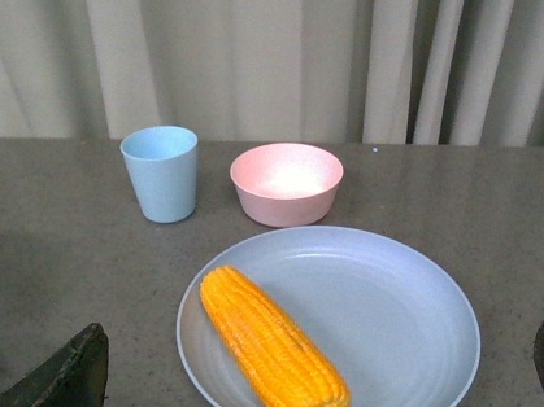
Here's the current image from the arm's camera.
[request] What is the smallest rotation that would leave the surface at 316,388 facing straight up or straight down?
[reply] 13°.
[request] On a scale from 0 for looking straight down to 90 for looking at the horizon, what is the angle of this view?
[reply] 58°.
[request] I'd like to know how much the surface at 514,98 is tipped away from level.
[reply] 85°.
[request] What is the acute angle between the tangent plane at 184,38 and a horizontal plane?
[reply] 90°.
